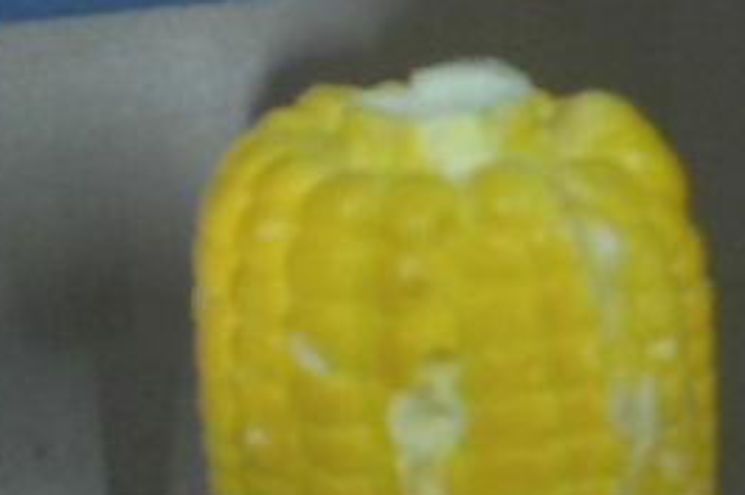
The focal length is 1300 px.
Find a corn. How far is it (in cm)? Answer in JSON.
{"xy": [454, 299], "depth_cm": 11.0}
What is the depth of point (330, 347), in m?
0.113
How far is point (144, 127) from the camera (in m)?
0.152
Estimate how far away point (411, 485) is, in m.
0.113
